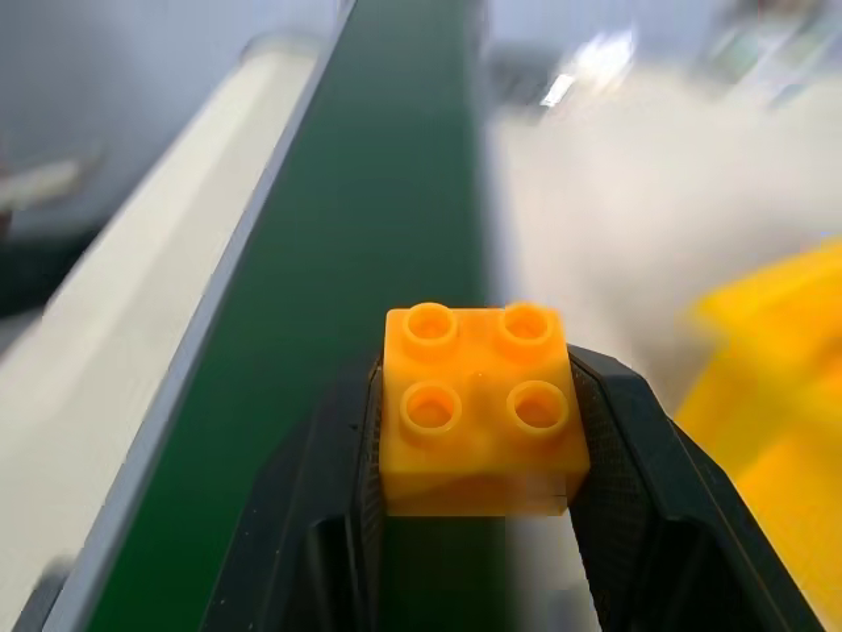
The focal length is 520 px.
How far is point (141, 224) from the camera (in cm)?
28.4
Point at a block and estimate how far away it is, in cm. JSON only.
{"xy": [483, 437], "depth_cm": 8.0}
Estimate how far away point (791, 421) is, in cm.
13.2
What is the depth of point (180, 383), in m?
0.114
